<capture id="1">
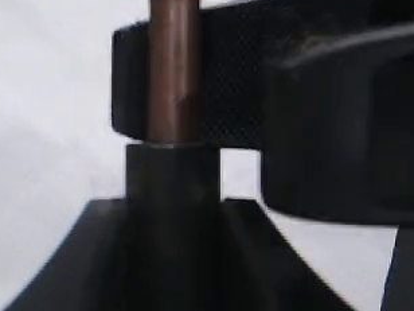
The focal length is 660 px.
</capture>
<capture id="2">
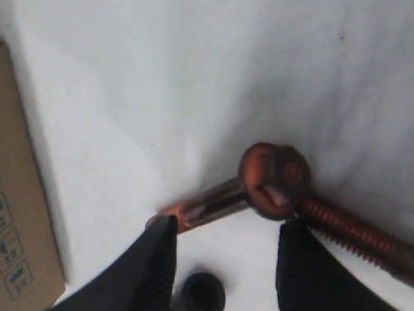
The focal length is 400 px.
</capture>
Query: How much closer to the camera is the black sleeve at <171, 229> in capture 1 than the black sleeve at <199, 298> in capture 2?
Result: 43 millimeters
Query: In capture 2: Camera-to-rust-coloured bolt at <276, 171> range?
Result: 95 millimeters
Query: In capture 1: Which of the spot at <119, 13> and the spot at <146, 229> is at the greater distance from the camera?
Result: The spot at <119, 13>
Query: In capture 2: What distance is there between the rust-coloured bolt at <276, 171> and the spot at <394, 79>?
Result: 33 millimeters
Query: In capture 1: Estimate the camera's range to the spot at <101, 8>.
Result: 730 millimeters
